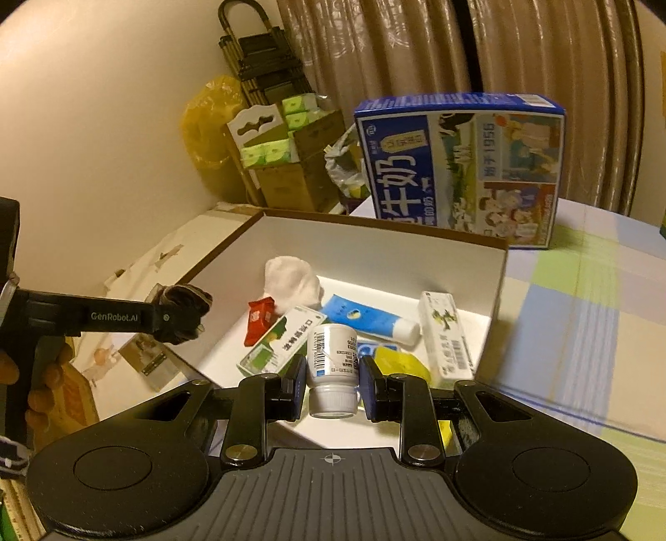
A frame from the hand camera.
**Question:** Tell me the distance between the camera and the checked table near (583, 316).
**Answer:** about 30.5 centimeters

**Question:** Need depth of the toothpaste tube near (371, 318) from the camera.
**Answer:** about 37.9 centimeters

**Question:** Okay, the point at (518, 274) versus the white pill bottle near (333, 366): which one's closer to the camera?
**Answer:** the white pill bottle near (333, 366)

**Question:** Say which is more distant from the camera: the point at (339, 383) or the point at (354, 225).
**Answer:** the point at (354, 225)

